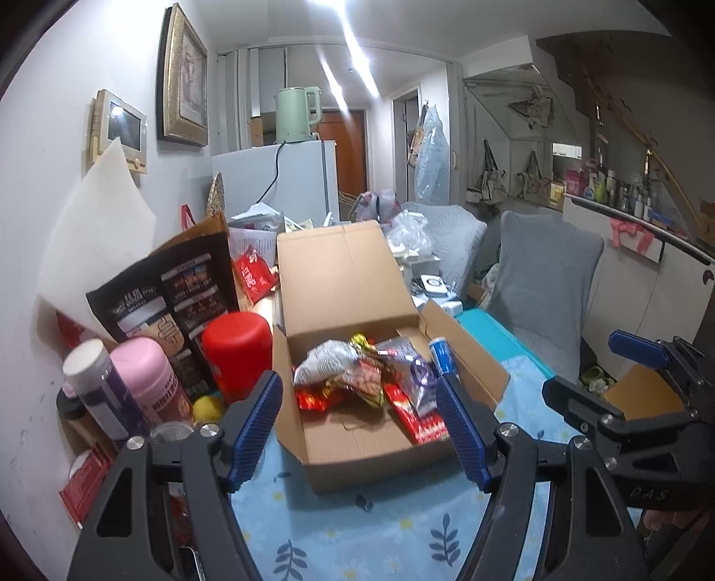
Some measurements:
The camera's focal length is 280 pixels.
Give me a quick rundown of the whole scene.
It's a cluttered home interior with a table under a light blue patterned cloth, and an open cardboard box of packaged items sits on it. Jars and bags are crowded along the left wall, with covered chairs and a white counter on the right. Black gripper parts with blue pads reach in from the bottom and right edges.

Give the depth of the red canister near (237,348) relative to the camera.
It's about 316 mm away.

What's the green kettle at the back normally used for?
It's for boiling water.

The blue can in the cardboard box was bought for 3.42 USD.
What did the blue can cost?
3.42 USD

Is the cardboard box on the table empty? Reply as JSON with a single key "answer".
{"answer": "no"}

